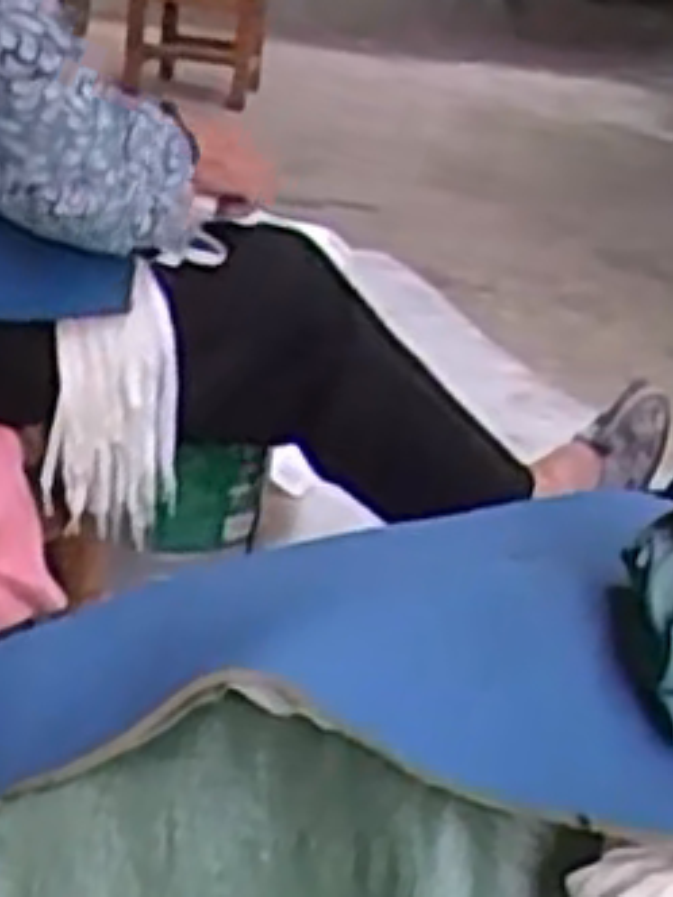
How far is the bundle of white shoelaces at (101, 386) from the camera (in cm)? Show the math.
Edges: (142, 260), (129, 545)
True size ≈ 21.9 cm
Size in pixels = √((142 − 129)² + (545 − 260)²) = 285 px
Focal length ≈ 1680 px
Distance from the camera = focal length × true size / size in pixels = 1680 × 21.9 / 285 = 129.1 cm
